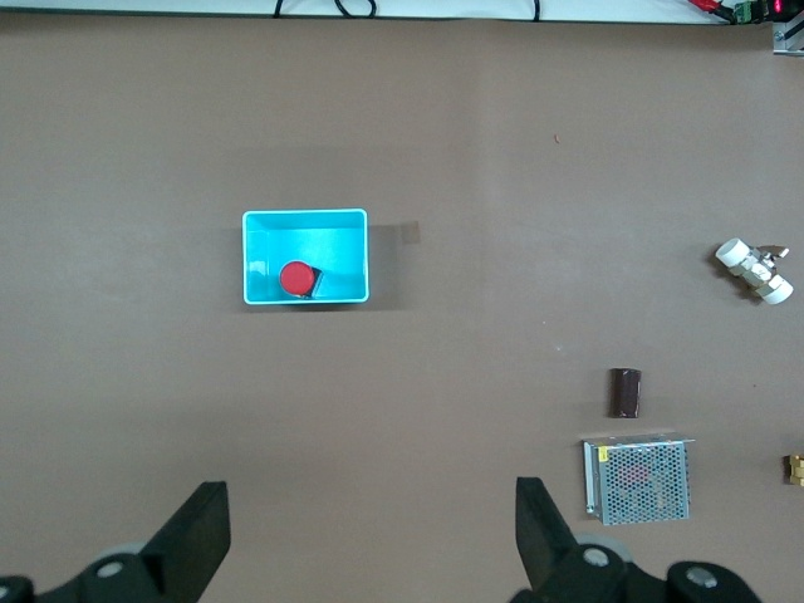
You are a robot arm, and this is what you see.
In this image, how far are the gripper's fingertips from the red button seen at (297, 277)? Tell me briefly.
16.3 inches from the fingertips.

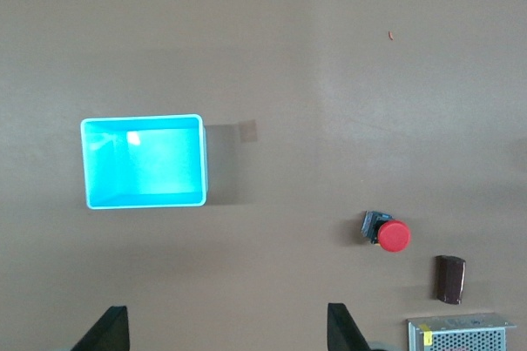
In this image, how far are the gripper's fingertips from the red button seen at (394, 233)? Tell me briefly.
11.5 inches from the fingertips.

